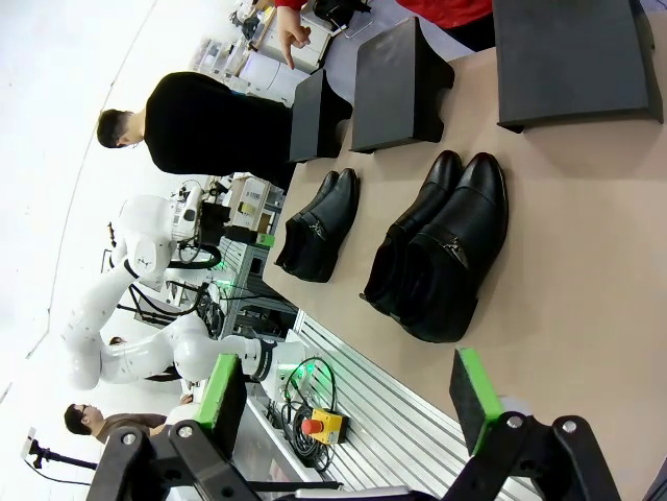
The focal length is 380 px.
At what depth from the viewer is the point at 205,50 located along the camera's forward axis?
3.889 m

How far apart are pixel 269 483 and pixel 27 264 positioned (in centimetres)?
487.8

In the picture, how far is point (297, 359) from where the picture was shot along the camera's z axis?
3.585 feet

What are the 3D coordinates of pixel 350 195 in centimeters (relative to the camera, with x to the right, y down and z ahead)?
(3.6, -13.7, 82.4)

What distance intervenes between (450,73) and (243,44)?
12.683 feet

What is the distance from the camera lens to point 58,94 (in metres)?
3.476

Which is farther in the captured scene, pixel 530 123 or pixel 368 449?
pixel 368 449

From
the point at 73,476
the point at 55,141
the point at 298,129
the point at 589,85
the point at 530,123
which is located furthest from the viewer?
the point at 55,141

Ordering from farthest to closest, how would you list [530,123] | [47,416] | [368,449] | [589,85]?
[47,416] → [368,449] → [530,123] → [589,85]

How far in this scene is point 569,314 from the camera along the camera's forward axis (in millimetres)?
361

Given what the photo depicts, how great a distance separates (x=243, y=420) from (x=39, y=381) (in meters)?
3.400

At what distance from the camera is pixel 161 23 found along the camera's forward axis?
3724 mm

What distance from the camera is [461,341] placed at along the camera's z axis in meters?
0.488

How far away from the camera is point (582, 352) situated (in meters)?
0.335

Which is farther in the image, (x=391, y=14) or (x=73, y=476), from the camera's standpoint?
(x=391, y=14)

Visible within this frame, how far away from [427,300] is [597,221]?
0.750 ft

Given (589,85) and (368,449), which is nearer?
(589,85)

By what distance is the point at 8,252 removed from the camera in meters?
3.560

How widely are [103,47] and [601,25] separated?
510.2cm

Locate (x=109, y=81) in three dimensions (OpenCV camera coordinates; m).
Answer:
(-2.778, -2.174, 3.740)

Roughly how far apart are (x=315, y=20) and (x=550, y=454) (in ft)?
14.320

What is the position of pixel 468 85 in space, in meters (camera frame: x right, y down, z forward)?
(0.240, -0.309, 0.599)

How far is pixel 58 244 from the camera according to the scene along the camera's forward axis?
3894 millimetres
